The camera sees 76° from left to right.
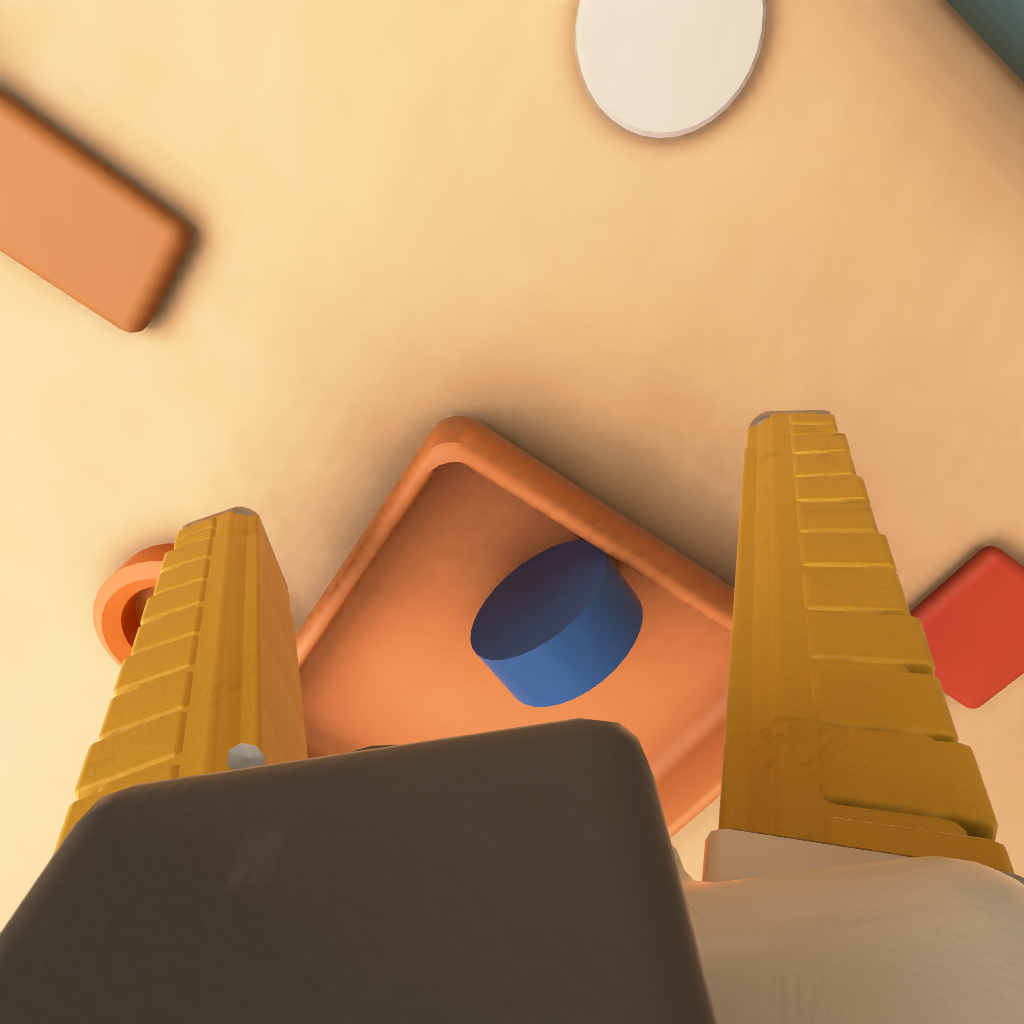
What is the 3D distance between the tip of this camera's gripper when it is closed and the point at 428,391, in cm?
4.9

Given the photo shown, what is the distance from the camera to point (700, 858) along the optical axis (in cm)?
28.4

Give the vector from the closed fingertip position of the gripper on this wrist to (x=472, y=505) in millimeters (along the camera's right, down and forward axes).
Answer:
(-11, -1, 36)

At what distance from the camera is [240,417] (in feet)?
0.653

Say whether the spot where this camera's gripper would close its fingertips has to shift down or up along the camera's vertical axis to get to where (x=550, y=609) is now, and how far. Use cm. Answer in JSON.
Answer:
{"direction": "down", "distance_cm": 2.8}

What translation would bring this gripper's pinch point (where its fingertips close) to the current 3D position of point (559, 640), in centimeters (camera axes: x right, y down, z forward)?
(1.4, 3.4, 0.1)

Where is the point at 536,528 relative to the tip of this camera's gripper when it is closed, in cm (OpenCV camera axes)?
(0.9, 0.6, 4.0)

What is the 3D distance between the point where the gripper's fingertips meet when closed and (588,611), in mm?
35

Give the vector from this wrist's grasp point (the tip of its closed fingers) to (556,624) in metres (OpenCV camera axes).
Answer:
(0.013, 0.031, 0.004)

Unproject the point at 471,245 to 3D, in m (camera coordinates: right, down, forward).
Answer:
(-0.011, -0.072, 0.178)

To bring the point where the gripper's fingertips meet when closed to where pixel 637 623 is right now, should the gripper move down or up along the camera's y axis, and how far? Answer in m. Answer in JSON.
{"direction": "down", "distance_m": 0.032}

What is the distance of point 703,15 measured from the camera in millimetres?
151

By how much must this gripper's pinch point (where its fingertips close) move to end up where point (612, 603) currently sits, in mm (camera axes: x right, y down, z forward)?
(29, 26, 8)

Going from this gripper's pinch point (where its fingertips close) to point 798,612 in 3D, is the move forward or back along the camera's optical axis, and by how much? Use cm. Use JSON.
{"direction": "back", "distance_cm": 8.1}

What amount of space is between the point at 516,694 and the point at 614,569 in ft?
0.149

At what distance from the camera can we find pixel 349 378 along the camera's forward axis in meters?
0.194

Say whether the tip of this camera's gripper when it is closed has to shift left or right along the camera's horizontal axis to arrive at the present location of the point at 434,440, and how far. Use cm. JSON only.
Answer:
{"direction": "left", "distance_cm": 1.9}

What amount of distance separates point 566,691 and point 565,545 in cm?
4.8

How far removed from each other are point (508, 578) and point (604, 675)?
1.95 inches

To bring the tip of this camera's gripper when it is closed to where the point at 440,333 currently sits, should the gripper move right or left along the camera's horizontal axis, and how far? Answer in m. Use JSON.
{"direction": "left", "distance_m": 0.019}
